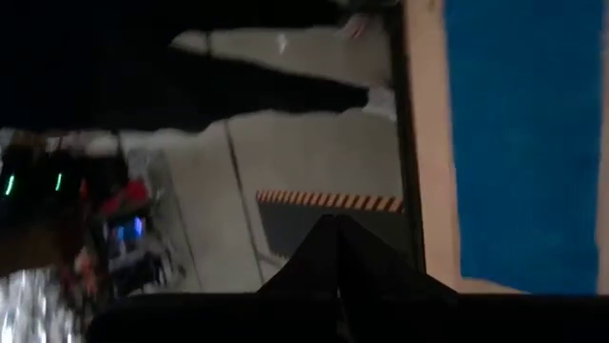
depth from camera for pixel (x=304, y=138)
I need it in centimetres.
156.5 centimetres
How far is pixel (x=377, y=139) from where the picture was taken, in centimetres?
124.6 centimetres
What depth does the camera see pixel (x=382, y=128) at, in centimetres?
121.3 centimetres
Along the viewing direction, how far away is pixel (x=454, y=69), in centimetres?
26.3 centimetres
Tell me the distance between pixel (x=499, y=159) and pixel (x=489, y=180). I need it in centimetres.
2.1 centimetres
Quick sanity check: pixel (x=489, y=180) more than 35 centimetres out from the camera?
No
